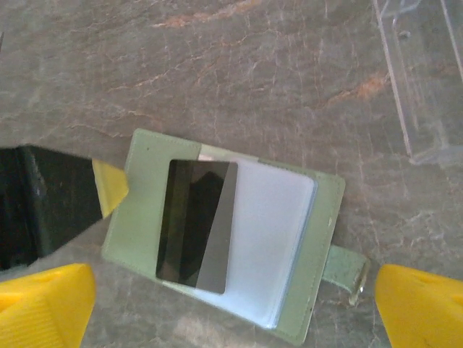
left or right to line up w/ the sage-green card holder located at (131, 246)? Left!
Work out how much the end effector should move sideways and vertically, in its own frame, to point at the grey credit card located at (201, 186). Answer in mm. Go 23 mm to the left and 22 mm down.
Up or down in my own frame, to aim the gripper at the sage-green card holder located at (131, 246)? It's down.
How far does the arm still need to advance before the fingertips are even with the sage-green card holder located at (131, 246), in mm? Still 102 mm.
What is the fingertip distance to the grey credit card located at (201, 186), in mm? 108 mm, roughly.
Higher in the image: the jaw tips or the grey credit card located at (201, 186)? In the image, the grey credit card located at (201, 186) appears higher than the jaw tips.
